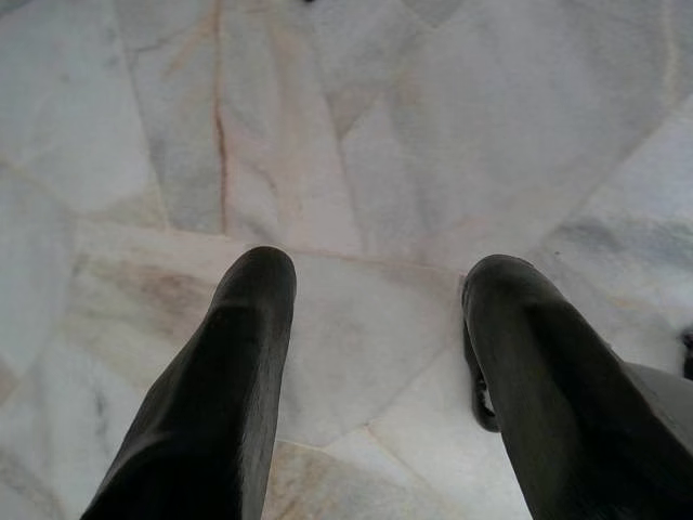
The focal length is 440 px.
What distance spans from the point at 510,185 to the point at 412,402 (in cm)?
35.0

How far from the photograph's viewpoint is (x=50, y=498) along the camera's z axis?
0.854 meters

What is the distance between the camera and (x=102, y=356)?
0.805 metres

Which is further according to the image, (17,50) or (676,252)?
(17,50)

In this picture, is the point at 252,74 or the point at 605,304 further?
the point at 252,74

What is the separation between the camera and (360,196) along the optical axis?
2.193 ft

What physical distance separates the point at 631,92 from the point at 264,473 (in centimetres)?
70.6

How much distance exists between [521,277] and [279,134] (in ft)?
2.138

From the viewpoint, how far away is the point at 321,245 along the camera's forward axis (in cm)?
68.2

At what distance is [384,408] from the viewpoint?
66.8 centimetres

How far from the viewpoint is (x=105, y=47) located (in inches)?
31.14

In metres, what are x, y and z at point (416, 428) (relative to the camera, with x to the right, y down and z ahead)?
(0.096, 0.254, 0.660)

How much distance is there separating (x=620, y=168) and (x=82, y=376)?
0.968 m

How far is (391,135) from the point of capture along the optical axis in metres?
0.658

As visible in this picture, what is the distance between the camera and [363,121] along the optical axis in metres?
0.665

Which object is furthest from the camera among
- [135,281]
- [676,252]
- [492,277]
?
[135,281]

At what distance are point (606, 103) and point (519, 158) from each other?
0.136 m

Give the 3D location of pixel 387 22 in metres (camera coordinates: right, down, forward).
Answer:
(0.052, -0.355, 0.654)

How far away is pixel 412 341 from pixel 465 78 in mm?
394

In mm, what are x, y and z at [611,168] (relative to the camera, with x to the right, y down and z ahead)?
(358, -126, 605)

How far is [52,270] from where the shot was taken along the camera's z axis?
82.7 cm

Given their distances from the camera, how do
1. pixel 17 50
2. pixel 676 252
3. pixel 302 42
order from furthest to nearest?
pixel 17 50, pixel 302 42, pixel 676 252

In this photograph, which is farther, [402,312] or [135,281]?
[135,281]
